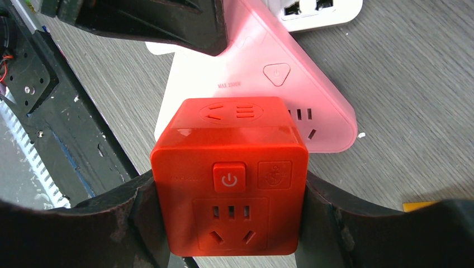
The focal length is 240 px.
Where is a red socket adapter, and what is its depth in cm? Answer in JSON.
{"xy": [229, 153], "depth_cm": 8.7}
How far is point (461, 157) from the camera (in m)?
0.155
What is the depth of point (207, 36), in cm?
13.0
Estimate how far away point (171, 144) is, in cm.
8.9
